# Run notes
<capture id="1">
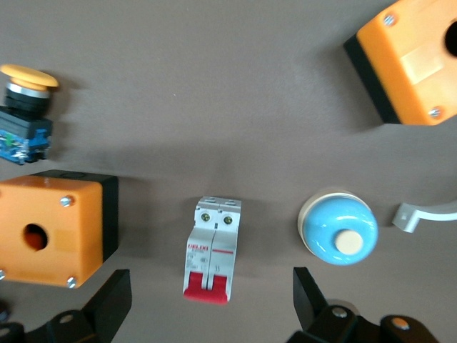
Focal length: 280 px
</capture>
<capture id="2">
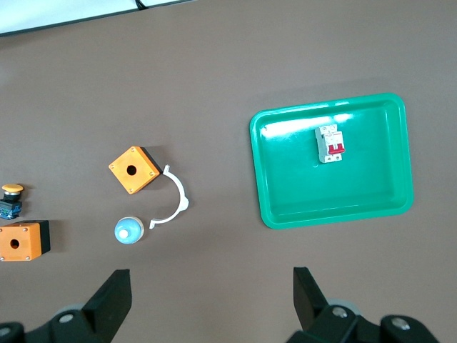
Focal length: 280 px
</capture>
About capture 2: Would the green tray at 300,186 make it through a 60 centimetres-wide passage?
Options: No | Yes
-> Yes
